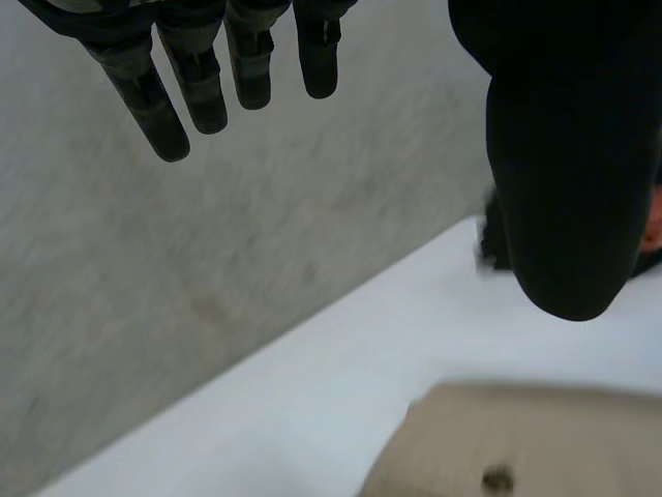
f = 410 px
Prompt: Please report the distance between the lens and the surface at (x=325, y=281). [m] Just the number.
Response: 0.731

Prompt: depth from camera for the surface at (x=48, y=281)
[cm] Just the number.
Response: 50.6

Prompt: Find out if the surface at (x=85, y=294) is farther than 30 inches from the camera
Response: Nope

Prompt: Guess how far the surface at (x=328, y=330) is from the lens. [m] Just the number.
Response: 0.631

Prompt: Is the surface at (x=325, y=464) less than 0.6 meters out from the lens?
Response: Yep

